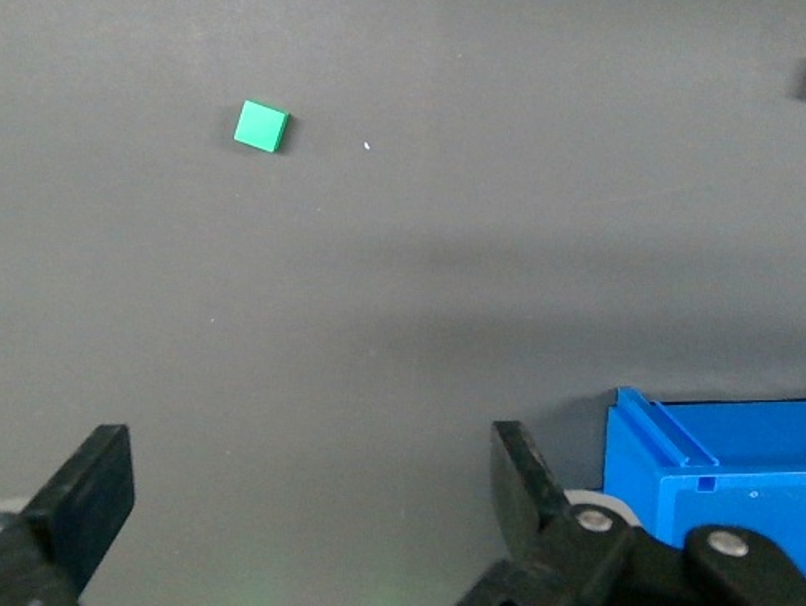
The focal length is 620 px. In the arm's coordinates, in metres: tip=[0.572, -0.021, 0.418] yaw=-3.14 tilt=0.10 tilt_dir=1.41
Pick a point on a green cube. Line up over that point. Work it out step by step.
Green cube: pixel (260, 126)
Where the gripper would land: (348, 213)
Gap right in the picture ≈ -0.075 m
Gap up in the picture ≈ 0.082 m
Picture right, in the arm's axes = (cos(yaw), sin(yaw)) = (cos(-3.14), sin(-3.14)) = (-1.000, -0.002)
Picture up, in the arm's axes = (-sin(yaw), cos(yaw)) = (0.002, -1.000)
Move = gap right * picture right + gap up * picture up = -0.075 * (-1.000, -0.002) + 0.082 * (0.002, -1.000) = (0.075, -0.082) m
Goal = tip + move = (0.572, -0.021) + (0.075, -0.082) = (0.647, -0.103) m
Distance to move = sqrt(0.075^2 + (-0.082)^2) = 0.111 m
Lined up before moving (within 0.02 m)? 0.111 >= 0.02, so no
